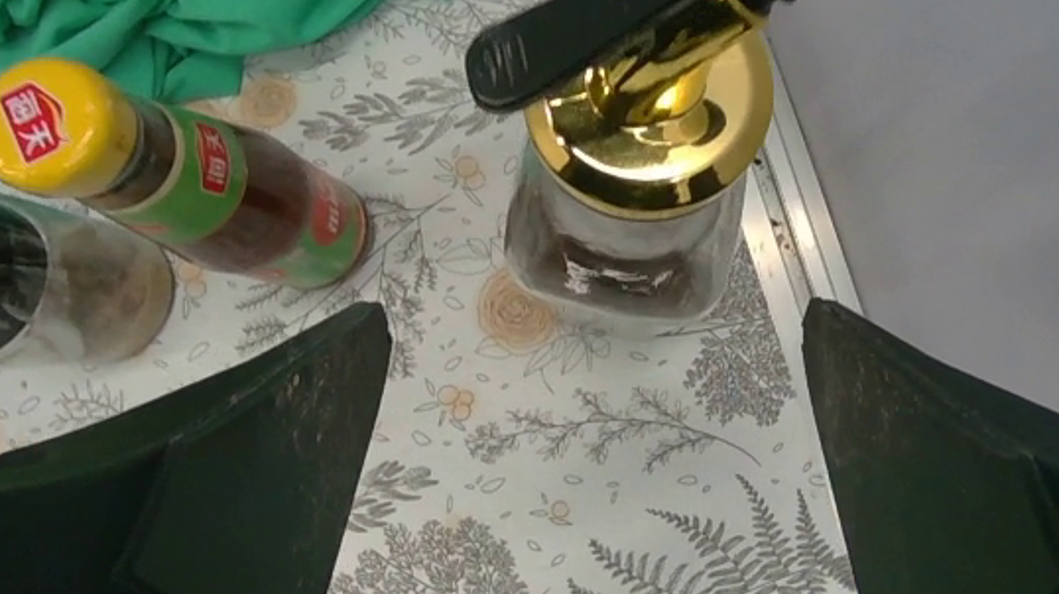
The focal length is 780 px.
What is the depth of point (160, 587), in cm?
7.3
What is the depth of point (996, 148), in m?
0.235
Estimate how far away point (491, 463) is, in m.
0.347
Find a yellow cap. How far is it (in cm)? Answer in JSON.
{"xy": [56, 126], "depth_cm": 17.7}
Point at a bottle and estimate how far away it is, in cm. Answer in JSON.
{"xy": [636, 73], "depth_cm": 9.0}
